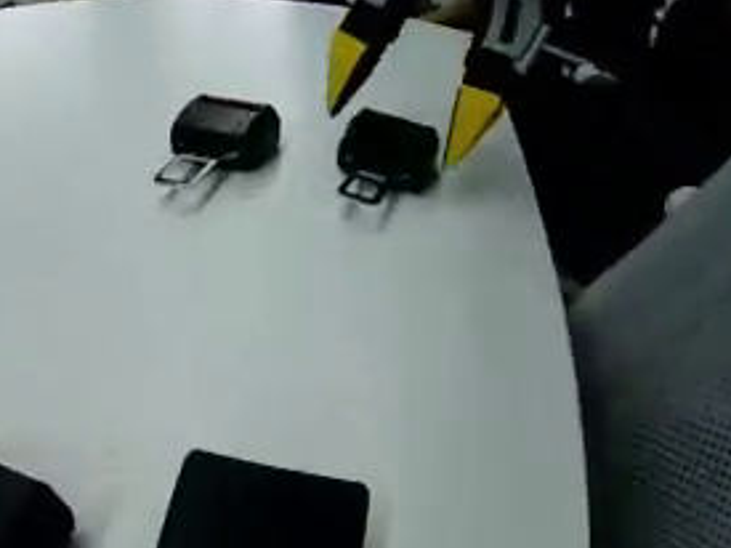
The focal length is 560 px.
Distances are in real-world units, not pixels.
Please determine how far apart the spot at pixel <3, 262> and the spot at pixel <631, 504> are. Looks like 28.6 cm.
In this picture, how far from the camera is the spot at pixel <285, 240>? Looks like 25.4 cm.
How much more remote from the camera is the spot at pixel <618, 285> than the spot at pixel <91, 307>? That's about 4.4 cm.
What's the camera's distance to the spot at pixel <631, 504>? That's 19.2 cm.
